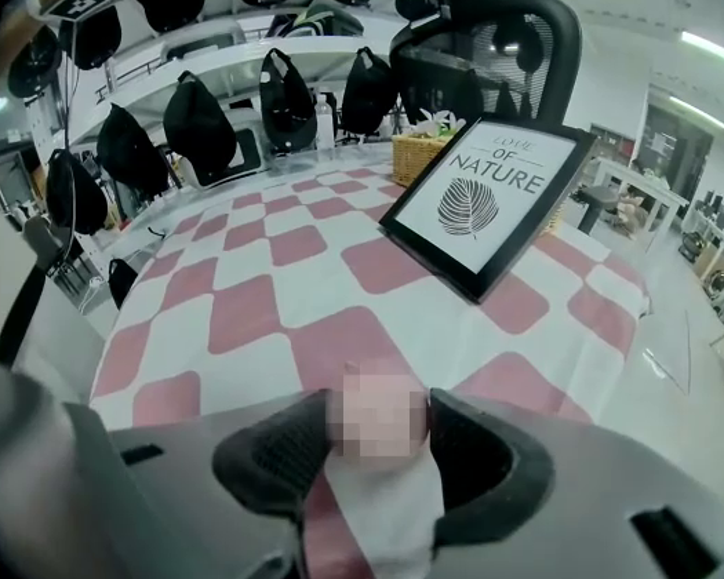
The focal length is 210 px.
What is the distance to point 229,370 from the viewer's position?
13.1 centimetres

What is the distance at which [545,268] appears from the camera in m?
0.170

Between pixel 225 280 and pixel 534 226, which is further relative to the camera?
pixel 225 280

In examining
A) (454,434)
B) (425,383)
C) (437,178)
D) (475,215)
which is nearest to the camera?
(454,434)

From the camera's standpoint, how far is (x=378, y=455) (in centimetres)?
8.6

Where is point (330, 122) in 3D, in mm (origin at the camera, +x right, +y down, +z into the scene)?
(-114, -557, 581)

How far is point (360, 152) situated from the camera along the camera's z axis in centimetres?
74.9

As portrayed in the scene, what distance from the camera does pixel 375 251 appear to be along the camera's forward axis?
0.217 meters

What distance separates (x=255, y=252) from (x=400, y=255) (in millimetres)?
175

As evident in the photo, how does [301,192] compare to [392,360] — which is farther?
[301,192]

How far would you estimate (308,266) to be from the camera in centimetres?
21.0

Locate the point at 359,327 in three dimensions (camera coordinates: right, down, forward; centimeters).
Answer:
(-0.2, 2.8, 14.9)

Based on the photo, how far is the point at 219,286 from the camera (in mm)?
202

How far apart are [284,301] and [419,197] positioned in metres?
0.180

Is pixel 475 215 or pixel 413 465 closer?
pixel 413 465

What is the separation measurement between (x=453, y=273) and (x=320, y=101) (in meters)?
0.737

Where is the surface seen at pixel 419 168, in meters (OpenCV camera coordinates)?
(0.095, -0.203, 0.311)

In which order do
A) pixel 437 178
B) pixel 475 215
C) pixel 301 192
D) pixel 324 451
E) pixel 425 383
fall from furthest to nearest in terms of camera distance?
1. pixel 301 192
2. pixel 437 178
3. pixel 475 215
4. pixel 425 383
5. pixel 324 451

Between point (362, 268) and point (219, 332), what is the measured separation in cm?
13.9

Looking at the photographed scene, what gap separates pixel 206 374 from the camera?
129mm

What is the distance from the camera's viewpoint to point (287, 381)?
124mm

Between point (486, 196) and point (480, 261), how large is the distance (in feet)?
0.226

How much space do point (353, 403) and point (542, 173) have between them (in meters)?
0.233
